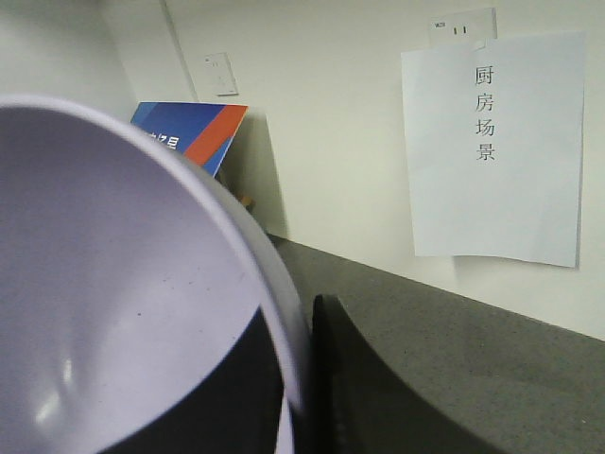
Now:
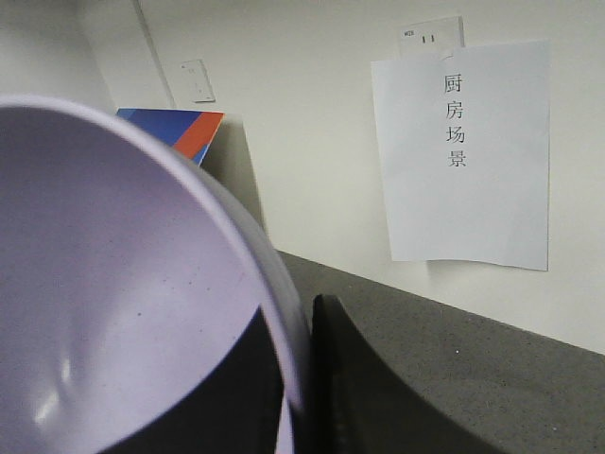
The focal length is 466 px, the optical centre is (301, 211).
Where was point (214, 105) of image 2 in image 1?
[237, 98]
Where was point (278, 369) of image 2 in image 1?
on the gripper
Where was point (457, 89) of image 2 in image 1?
[488, 81]
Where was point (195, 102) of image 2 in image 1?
[218, 95]
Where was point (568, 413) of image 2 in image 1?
[597, 407]
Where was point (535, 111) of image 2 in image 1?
[569, 103]
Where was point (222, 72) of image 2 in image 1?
[246, 65]
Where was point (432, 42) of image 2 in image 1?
[464, 33]
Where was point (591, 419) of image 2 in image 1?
out of view
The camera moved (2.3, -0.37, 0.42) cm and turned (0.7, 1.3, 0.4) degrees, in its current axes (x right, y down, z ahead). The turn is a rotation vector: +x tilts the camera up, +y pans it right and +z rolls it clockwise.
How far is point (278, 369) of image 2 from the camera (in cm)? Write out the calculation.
Same point in image 1: it moves with the camera, so can't triangulate
Depth by eye ≈ 8.3 cm
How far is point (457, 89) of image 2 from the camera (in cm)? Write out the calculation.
Same point in image 1: (488, 81)
Lens distortion: small
Corrected for the turn = (488, 81) rotated by (-0.7, -1.3, -0.4) degrees = (474, 87)
Parallax in x = 474 - 457 = 17 px
Pixels from centre = 474 - 301 = 173 px
Depth = (focal length · move right - pixels from centre · move ahead) / parallax = (466 · 2.3 - 173 · 0.42) / 17 = (1071.8 - 72.66) / 17 = 999.14 / 17 = 58.8 cm
